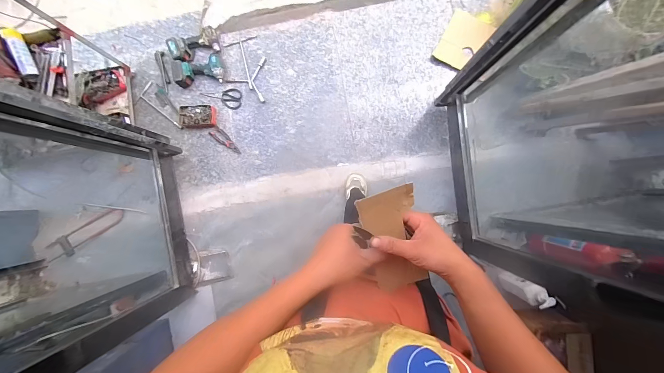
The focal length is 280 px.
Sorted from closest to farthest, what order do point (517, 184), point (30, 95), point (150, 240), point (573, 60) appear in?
point (30, 95)
point (573, 60)
point (517, 184)
point (150, 240)

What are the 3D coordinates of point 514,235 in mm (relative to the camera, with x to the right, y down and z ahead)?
(838, 225, 1293)

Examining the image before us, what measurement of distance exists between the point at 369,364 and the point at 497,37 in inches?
34.85

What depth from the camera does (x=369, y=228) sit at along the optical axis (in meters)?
0.391

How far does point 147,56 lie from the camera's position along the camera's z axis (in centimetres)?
142.2

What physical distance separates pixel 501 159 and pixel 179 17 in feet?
6.287

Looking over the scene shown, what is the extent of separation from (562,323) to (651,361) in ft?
1.974

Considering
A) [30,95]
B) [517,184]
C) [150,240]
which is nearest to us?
[30,95]

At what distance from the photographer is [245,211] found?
1425 millimetres

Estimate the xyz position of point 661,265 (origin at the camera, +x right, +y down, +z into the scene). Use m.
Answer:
(1.158, 0.279, 0.987)

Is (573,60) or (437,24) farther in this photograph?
(437,24)

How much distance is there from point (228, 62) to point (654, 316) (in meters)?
2.313

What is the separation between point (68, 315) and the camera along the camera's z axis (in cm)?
88.7

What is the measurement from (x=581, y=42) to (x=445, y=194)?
2.669 feet

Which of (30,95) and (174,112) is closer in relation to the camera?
(30,95)

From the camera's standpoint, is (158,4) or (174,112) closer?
(174,112)

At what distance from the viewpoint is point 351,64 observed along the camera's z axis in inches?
56.85

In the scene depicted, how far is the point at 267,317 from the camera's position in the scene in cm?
36.0

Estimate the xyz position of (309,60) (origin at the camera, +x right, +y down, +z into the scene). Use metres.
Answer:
(-0.115, -0.654, 1.453)

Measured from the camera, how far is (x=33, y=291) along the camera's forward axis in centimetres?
133.4

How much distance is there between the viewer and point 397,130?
1.433m

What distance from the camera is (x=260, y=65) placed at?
57.19 inches

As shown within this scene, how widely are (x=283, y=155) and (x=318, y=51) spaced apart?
56.4cm
